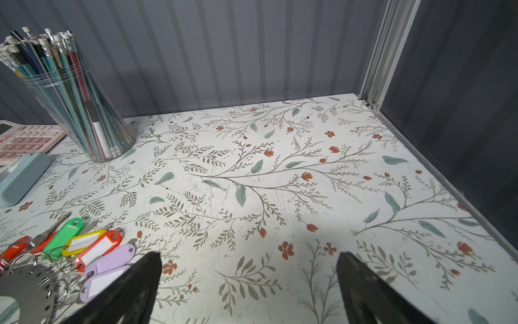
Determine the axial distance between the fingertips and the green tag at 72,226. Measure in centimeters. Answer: I'd say 11.5 cm.
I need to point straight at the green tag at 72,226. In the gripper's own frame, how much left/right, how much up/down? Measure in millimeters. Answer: You'd move 229 mm left and 95 mm down.
